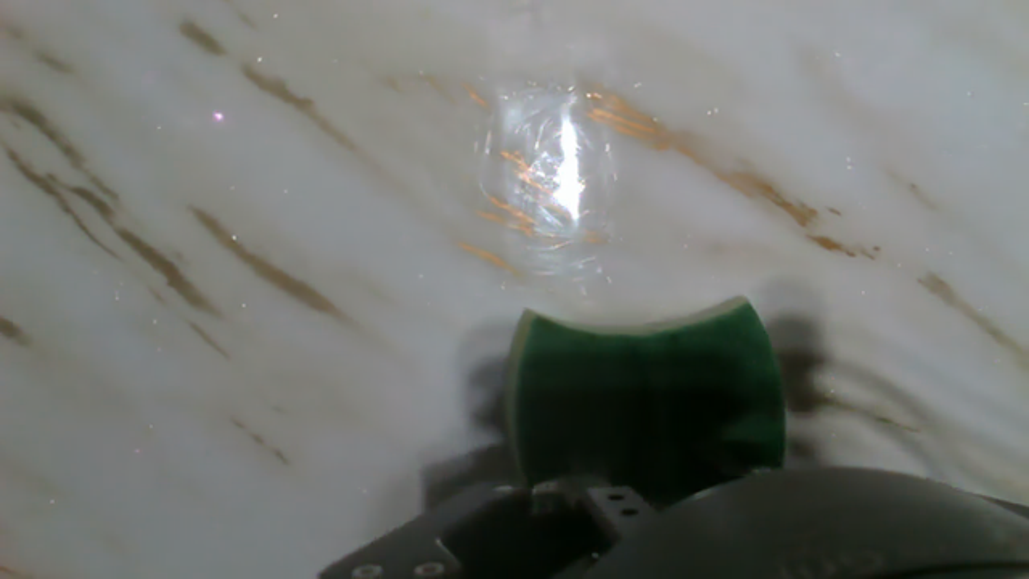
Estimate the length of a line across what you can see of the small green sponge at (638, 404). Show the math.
True size ≈ 10.0 cm
Endpoints: (507, 413), (782, 396)
Apparent size = √((782 - 507)² + (413 - 396)²) = 276 px
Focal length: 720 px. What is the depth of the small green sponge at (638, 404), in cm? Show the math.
Distance from the camera = focal length · true size / apparent size = 720 · 10.0 / 276 = 26.1 cm
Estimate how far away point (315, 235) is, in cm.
28.9
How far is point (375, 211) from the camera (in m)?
0.288
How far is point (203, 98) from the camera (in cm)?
28.6
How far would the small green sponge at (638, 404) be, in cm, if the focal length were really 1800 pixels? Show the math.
Distance from the camera = focal length · true size / apparent size = 1800 · 10.0 / 276 = 65.2 cm
